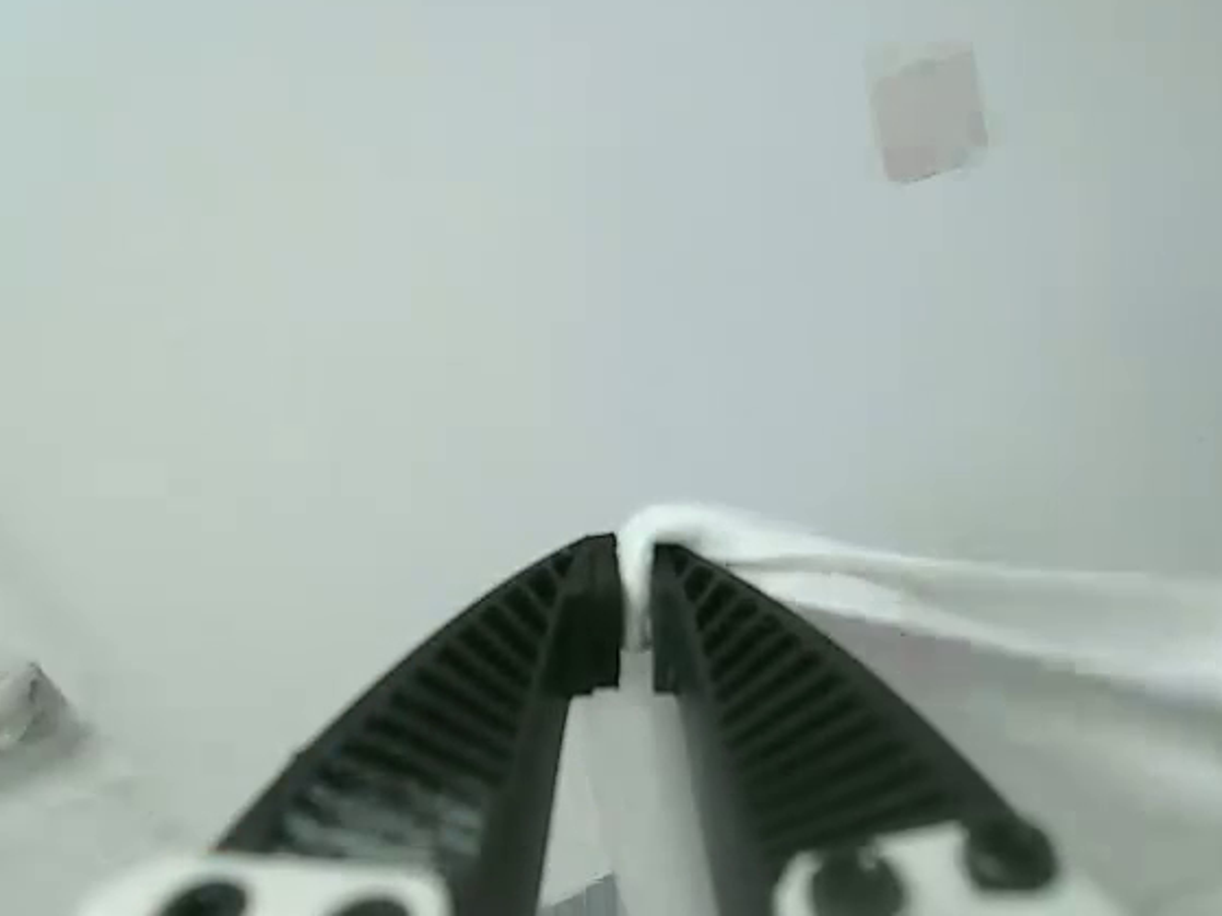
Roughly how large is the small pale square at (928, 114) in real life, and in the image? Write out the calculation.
Physical span: about 6.0 cm
Edges: (919, 55), (937, 174)
Span in the image = sqrt((937 - 919)^2 + (174 - 55)^2) = 120 px
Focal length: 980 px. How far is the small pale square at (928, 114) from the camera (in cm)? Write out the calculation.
Depth = focal length * physical span / span in the image = 980 * 6.0 / 120 = 49.0 cm
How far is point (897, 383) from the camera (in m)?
0.538
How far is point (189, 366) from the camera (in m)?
0.477
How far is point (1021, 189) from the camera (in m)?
0.521
